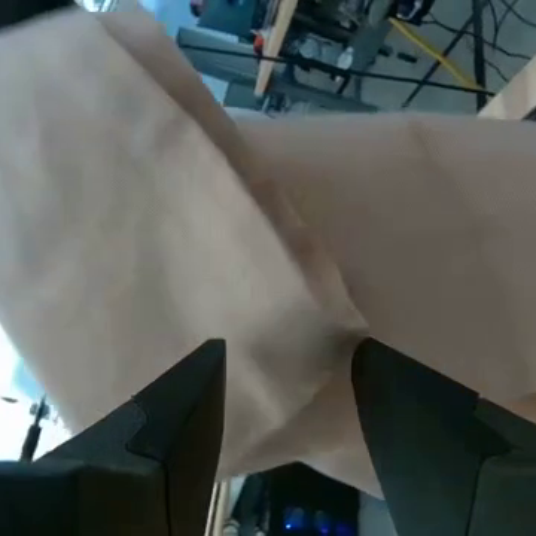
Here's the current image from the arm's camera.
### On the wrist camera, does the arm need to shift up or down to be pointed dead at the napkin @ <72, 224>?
up

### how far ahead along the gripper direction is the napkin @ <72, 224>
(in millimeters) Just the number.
21

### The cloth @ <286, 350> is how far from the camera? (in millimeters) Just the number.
110

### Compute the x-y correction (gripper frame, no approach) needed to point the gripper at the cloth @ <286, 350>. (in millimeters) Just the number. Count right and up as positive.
-3, 1

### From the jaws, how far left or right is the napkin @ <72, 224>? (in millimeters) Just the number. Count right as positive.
-56

